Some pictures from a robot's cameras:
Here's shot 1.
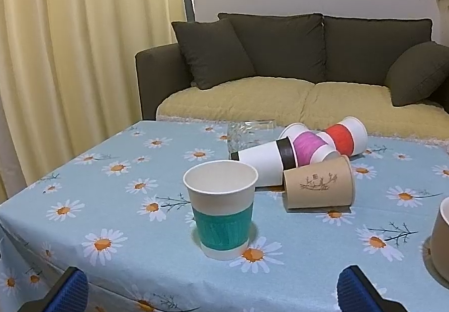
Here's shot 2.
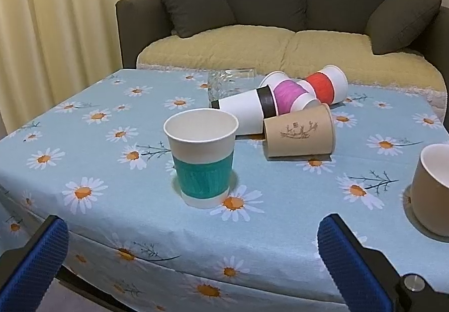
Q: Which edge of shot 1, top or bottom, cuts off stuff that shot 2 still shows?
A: bottom
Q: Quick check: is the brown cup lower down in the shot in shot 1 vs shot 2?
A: yes
